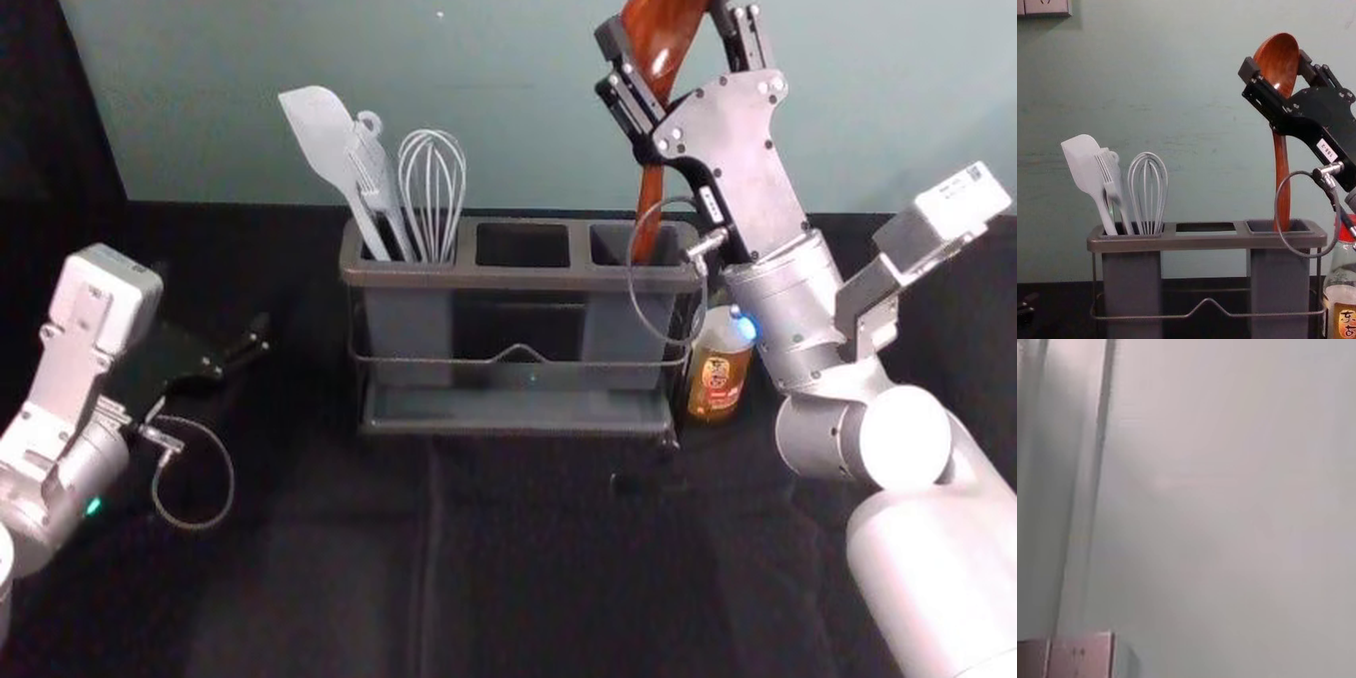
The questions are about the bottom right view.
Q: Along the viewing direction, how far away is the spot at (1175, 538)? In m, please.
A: It's 0.840 metres away.
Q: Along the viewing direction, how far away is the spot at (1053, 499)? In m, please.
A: It's 0.957 metres away.
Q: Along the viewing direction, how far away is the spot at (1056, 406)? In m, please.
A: It's 1.036 metres away.
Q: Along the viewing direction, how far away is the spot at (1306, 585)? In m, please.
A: It's 0.746 metres away.
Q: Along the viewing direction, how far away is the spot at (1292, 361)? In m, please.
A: It's 0.876 metres away.
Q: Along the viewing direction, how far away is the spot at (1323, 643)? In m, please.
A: It's 0.712 metres away.
